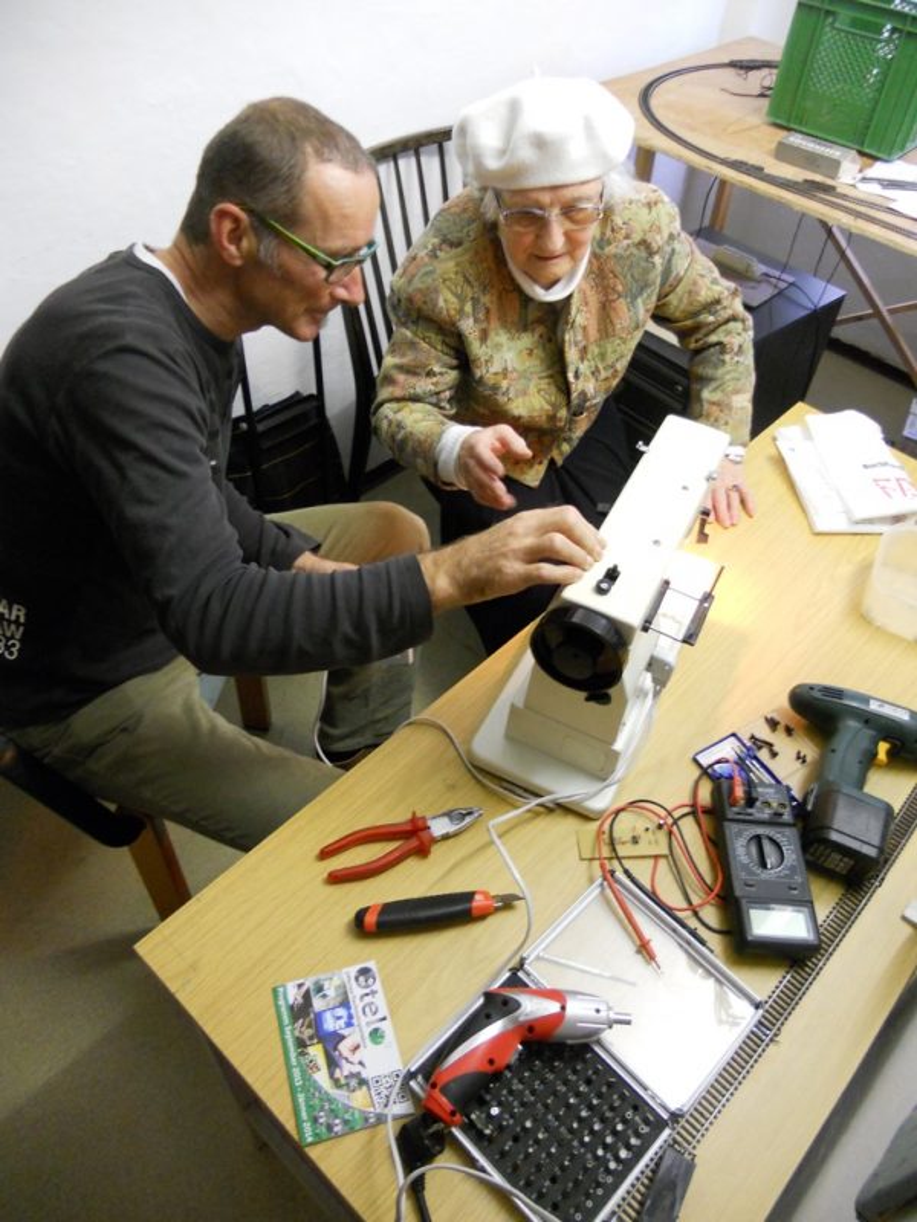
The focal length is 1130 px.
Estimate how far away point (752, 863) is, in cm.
111.6
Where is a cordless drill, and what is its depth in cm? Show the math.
Location: (495, 1054)
Opposite edges: (398, 1137), (590, 993)
Span in pixels = sqrt((590 - 398)^2 + (1137 - 993)^2) = 240 px
Real span ≈ 20.9 cm
Distance = focal length * real span / span in pixels = 1130 * 20.9 / 240 = 98.4 cm
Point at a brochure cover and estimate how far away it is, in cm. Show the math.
Location: (340, 1051)
Opposite edges: (330, 973), (347, 1132)
Span in pixels = sqrt((347 - 330)^2 + (1132 - 973)^2) = 160 px
Real span ≈ 14.4 cm
Distance = focal length * real span / span in pixels = 1130 * 14.4 / 160 = 101.7 cm
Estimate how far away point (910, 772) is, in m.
1.23
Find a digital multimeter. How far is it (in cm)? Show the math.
Location: (766, 872)
Opposite edges: (728, 781), (787, 956)
Span in pixels = sqrt((787 - 728)^2 + (956 - 781)^2) = 185 px
Real span ≈ 18.2 cm
Distance = focal length * real span / span in pixels = 1130 * 18.2 / 185 = 111.2 cm
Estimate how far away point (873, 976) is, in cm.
107.2
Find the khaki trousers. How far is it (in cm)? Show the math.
Location: (217, 753)
Opposite edges: (104, 799), (428, 543)
Span in pixels = sqrt((428 - 104)^2 + (799 - 543)^2) = 413 px
Real span ≈ 52.6 cm
Distance = focal length * real span / span in pixels = 1130 * 52.6 / 413 = 143.9 cm
